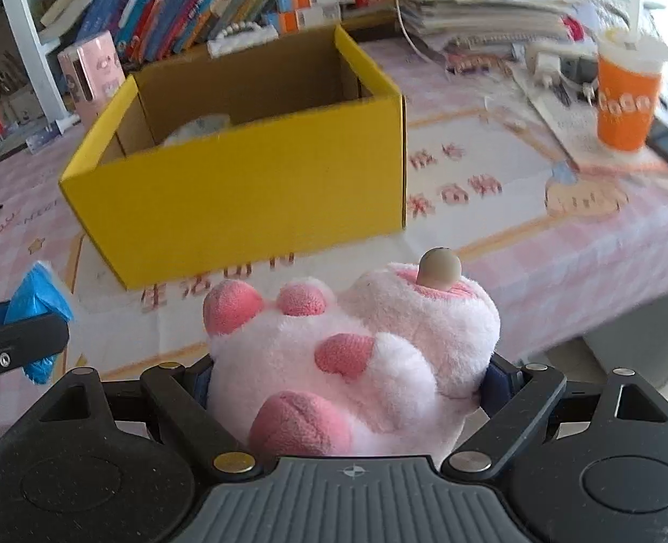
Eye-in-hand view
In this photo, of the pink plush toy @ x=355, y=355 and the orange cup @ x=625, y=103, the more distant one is the orange cup.
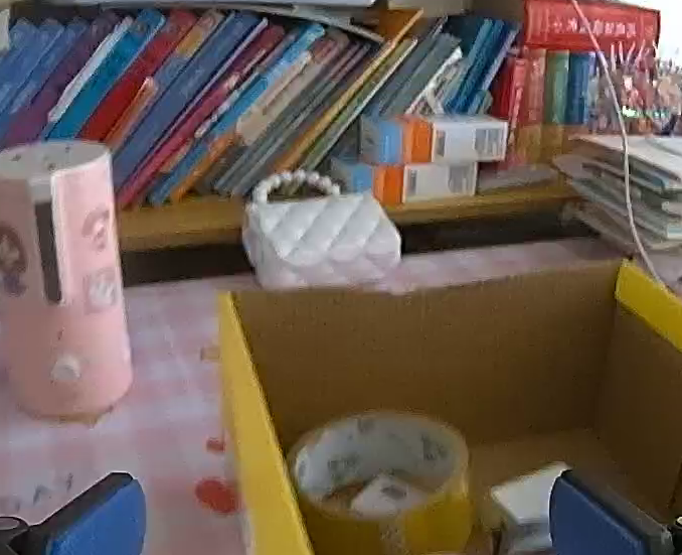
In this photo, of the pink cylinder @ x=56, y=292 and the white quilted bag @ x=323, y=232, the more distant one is the white quilted bag.
